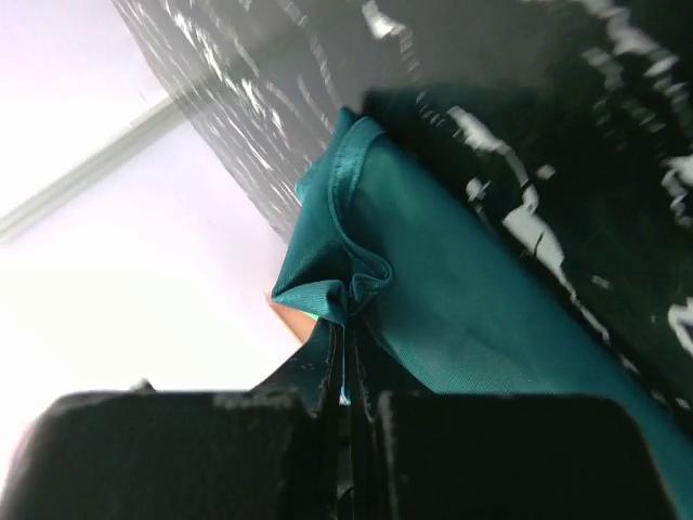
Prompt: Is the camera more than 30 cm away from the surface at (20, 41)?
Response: Yes.

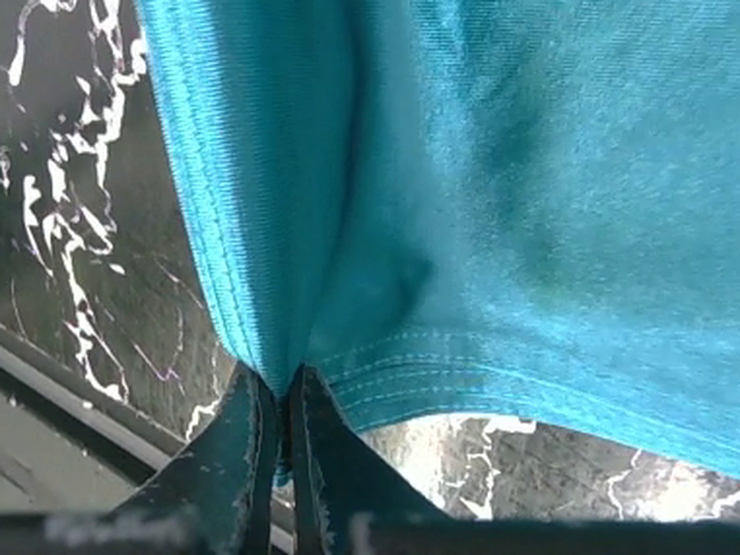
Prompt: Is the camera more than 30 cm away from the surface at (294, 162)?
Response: No.

